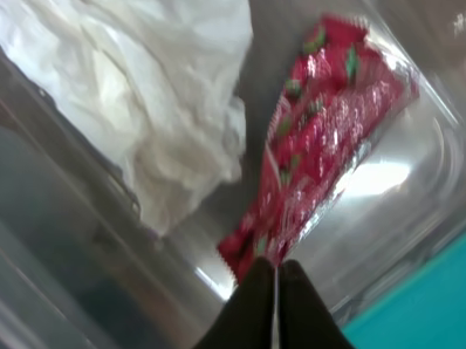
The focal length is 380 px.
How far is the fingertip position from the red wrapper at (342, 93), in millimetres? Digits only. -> 98
